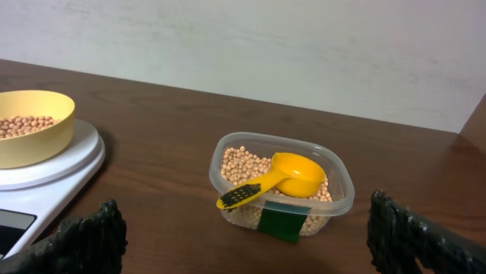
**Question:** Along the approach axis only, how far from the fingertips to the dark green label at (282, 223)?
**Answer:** 5.2 inches or so.

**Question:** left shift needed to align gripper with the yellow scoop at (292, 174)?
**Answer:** no

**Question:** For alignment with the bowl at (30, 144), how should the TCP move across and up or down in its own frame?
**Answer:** You'd move 8.5 inches left and 1.6 inches down.

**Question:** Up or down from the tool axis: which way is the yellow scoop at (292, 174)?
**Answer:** The gripper should go down.

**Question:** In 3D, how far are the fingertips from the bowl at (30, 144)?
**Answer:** 10.5 inches away.

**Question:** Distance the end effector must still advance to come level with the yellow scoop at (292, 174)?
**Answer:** 6.7 inches from the fingertips.

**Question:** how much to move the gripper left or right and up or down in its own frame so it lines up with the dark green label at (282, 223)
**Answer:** You'd move 1.8 inches right and 5.0 inches down.

